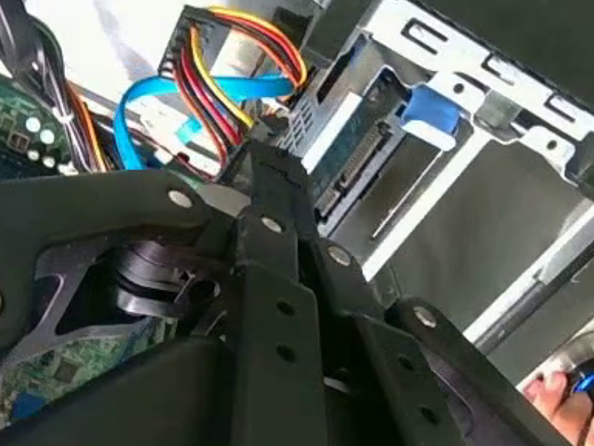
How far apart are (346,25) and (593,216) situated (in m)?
0.099

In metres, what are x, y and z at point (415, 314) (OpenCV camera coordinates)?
(0.023, 0.018, 0.122)

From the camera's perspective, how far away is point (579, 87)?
0.166 metres

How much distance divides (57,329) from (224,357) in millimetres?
32

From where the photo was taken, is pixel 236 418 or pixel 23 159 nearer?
pixel 236 418

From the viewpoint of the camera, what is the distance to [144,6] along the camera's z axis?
1.022 ft

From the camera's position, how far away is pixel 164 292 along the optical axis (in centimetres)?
10.7

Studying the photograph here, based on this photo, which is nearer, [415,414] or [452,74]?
[415,414]

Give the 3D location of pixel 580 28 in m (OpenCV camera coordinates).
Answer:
(0.069, -0.048, 0.158)

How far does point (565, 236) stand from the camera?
20.0 centimetres

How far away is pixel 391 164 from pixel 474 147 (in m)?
0.025

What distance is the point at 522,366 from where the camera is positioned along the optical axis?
22.0 cm

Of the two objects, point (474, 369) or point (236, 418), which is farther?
point (474, 369)

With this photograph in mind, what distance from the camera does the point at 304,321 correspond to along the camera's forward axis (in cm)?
9.1

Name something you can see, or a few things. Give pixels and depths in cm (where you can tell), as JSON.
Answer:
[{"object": "disk", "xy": [357, 150], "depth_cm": 19.8}, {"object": "blue cable", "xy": [128, 114]}]

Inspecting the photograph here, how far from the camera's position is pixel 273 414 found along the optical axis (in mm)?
71

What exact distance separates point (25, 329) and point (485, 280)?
218mm

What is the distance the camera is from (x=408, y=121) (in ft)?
0.593
